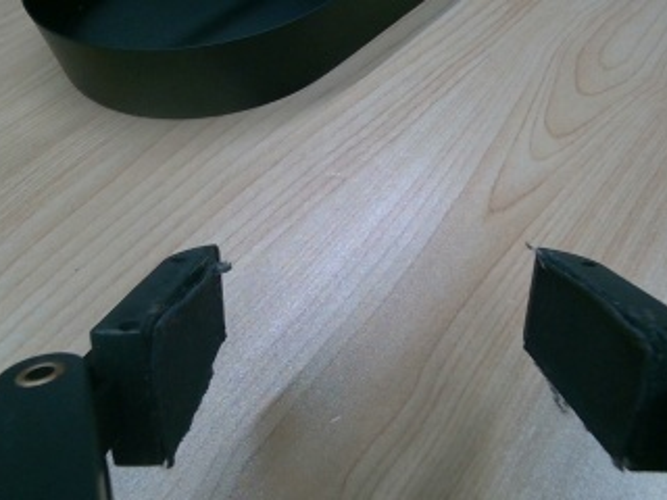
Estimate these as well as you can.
The estimated depth of the point at (420, 319) from the camera is 13 centimetres.
Comparing the point at (486, 53) with the point at (643, 136), the nearer to the camera is the point at (643, 136).
Checking the point at (340, 432) against the point at (151, 240), the farther from the camera turns out to be the point at (151, 240).
In this photo, of the point at (71, 246) and the point at (411, 65), the one closer to the camera is the point at (71, 246).
The segment joining the point at (420, 319) and the point at (151, 240) has a length of 9 centimetres.
